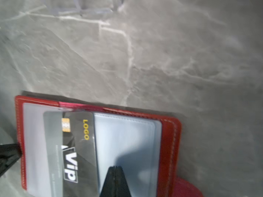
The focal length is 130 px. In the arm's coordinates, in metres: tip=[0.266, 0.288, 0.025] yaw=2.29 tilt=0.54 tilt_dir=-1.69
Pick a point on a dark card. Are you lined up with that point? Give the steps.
Dark card: pixel (80, 148)
Spot straight below the gripper: (118, 164)
Error right in the picture ≈ -0.031 m
Error up in the picture ≈ 0.012 m
Picture right, in the arm's axes = (cos(yaw), sin(yaw)) = (cos(2.29), sin(2.29)) = (-0.659, 0.752)
Picture up, in the arm's axes = (-sin(yaw), cos(yaw)) = (-0.752, -0.659)
Move = error right × picture right + error up × picture up = -0.031 × (-0.659, 0.752) + 0.012 × (-0.752, -0.659) = (0.011, -0.031) m
New position = tip + move = (0.266, 0.288) + (0.011, -0.031) = (0.277, 0.257) m
Length of the move = √(0.011² + (-0.031)²) = 0.033 m
Lined up (within 0.02 m)? 0.033 ≥ 0.02, so no
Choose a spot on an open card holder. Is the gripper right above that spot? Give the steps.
Open card holder: pixel (169, 148)
Spot straight below the gripper: (118, 164)
Error right in the picture ≈ 0.038 m
Error up in the picture ≈ 0.021 m
Picture right, in the arm's axes = (cos(yaw), sin(yaw)) = (cos(2.29), sin(2.29)) = (-0.659, 0.752)
Picture up, in the arm's axes = (-sin(yaw), cos(yaw)) = (-0.752, -0.659)
Move = error right × picture right + error up × picture up = 0.038 × (-0.659, 0.752) + 0.021 × (-0.752, -0.659) = (-0.041, 0.015) m
New position = tip + move = (0.266, 0.288) + (-0.041, 0.015) = (0.225, 0.303) m
Length of the move = √((-0.041)² + 0.015²) = 0.044 m
Lined up (within 0.02 m)? 0.044 ≥ 0.02, so no
